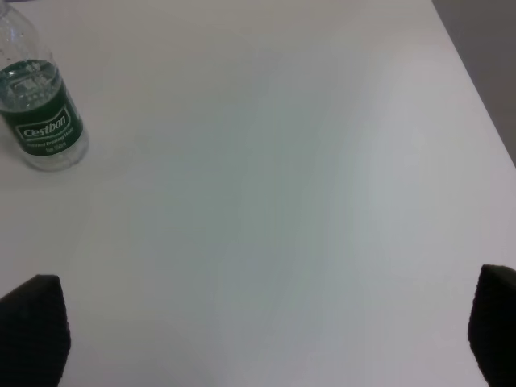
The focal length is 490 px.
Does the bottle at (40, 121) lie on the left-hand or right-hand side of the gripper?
left
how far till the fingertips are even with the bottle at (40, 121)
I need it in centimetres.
19 cm
